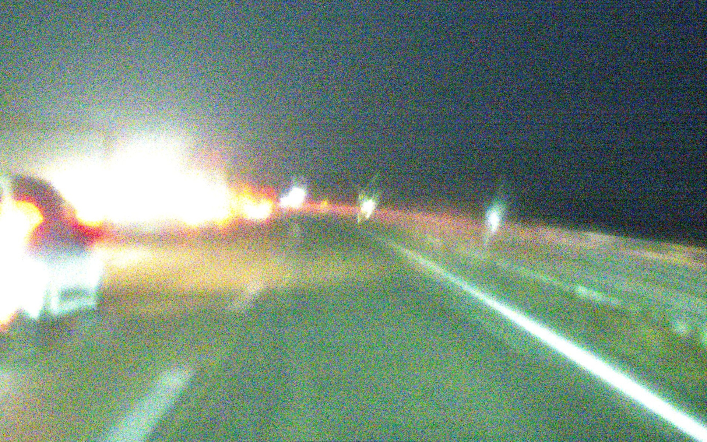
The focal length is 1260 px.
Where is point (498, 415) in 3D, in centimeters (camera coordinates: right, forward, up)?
(105, 899, -141)

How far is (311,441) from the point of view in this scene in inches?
314

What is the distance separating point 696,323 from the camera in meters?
11.6

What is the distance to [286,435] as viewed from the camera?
27.0 ft

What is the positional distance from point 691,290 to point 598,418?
382 cm

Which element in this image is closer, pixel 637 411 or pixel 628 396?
pixel 637 411

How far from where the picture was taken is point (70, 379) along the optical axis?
10658 mm

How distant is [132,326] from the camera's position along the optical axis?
1498 centimetres

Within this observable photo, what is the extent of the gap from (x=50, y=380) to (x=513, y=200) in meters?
16.6

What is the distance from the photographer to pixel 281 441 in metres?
8.01

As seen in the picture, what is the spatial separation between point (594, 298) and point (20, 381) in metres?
9.48

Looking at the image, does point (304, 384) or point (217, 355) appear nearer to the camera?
point (304, 384)

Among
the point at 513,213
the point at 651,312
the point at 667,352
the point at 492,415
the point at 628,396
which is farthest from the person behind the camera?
the point at 513,213

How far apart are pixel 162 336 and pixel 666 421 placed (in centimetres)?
645

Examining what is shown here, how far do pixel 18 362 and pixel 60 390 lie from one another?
1033 mm

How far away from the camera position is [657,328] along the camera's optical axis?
12.4m

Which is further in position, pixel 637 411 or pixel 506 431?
pixel 637 411

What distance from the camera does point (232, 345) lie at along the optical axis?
13087 millimetres

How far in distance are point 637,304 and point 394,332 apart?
287 cm

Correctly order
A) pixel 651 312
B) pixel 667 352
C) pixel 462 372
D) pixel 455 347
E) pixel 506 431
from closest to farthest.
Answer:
pixel 506 431 → pixel 462 372 → pixel 667 352 → pixel 455 347 → pixel 651 312

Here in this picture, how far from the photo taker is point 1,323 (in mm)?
11000

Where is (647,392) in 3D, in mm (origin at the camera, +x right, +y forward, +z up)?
(2367, 10057, -1397)

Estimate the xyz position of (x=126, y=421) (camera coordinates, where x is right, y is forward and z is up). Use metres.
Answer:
(-1.53, 8.60, -1.39)
